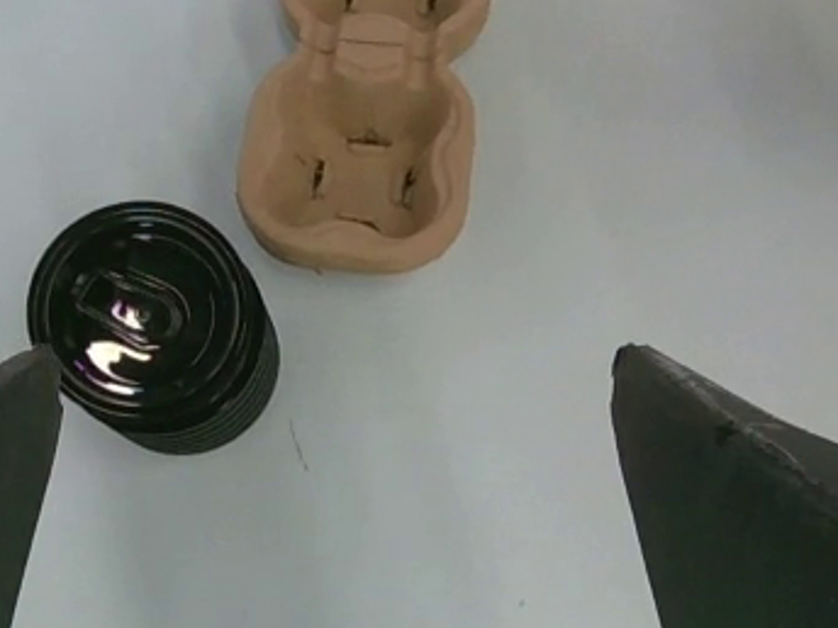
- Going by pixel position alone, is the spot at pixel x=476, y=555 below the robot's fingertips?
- Yes.
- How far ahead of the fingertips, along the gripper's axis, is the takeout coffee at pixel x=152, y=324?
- The takeout coffee at pixel x=152, y=324: 147 millimetres.
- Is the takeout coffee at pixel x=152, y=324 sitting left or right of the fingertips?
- Left.
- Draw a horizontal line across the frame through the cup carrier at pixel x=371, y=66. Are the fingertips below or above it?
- The fingertips appear below the cup carrier at pixel x=371, y=66 in the frame.
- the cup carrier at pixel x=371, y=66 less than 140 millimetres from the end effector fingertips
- no
